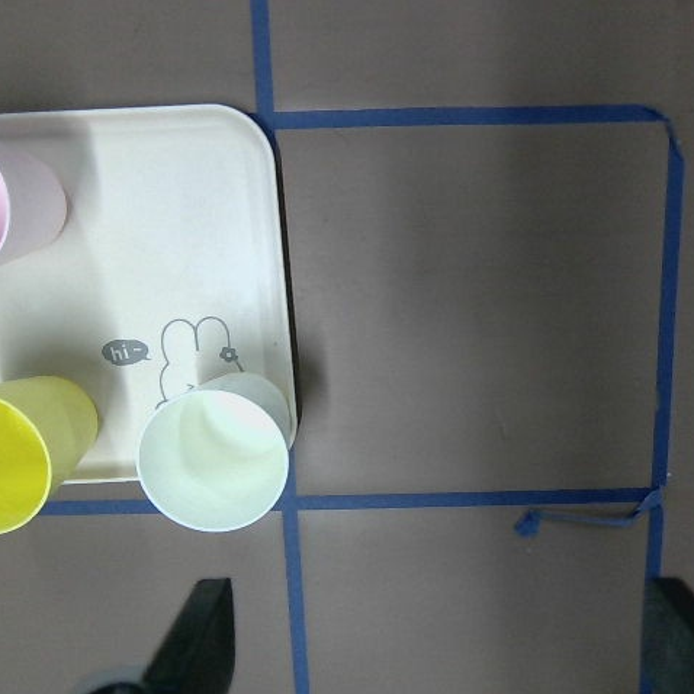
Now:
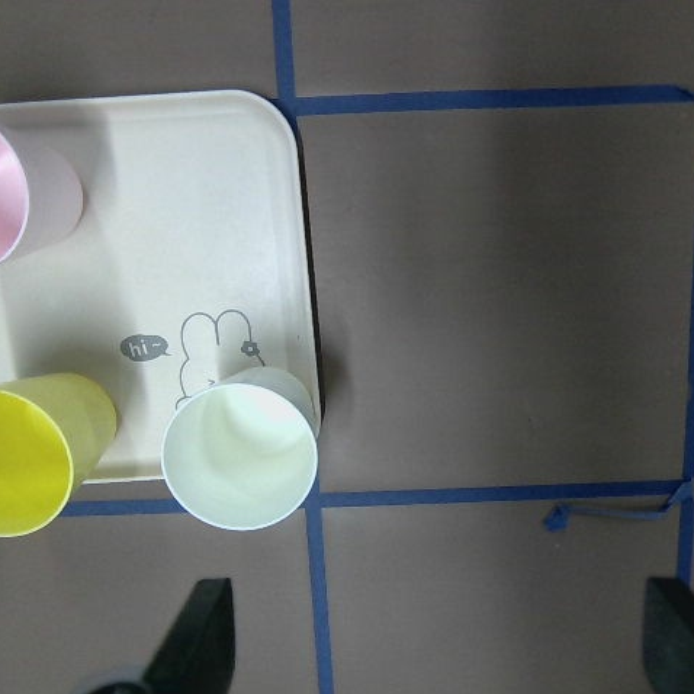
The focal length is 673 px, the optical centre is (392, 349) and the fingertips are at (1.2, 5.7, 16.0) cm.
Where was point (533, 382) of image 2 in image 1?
[505, 391]
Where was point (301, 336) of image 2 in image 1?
[278, 343]
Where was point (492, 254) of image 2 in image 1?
[466, 266]
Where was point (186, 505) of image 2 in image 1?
[161, 507]
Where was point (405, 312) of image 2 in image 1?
[381, 321]
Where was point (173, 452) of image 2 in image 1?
[149, 455]
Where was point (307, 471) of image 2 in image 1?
[280, 475]
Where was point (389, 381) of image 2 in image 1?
[365, 387]
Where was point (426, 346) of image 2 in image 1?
[401, 354]
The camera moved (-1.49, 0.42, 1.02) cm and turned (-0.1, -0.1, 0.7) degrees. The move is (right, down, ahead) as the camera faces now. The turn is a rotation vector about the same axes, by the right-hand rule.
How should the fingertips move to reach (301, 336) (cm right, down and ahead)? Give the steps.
Same point in image 1: (278, 343)
Lens distortion: small
Without the rotation = (278, 343) rotated by (0.1, 0.1, -0.7) degrees = (279, 343)
Parallax in x = 279 - 301 = -22 px
Pixels from centre = 279 - 392 = -113 px
Depth = (focal length · move right - pixels from centre · move ahead) / parallax = (673 · (-1.49) - (-113) · 1.02) / (-22) = (-1002.77 - (-115.26)) / (-22) = -887.51 / (-22) = 40.3 cm
Right of the camera = (x - centre x) · depth / focal length = (301 - 392) · 40.3 / 673 = -5.4 cm
Down from the camera = (y - centre y) · depth / focal length = (336 - 349) · 40.3 / 673 = -0.8 cm
Offset = (right, down, depth) - fingertips = (-5.4, -0.8, 40.3) - (1.2, 5.7, 16.0) = (-6.6, -6.5, 24.3) cm
Between the fingers? no
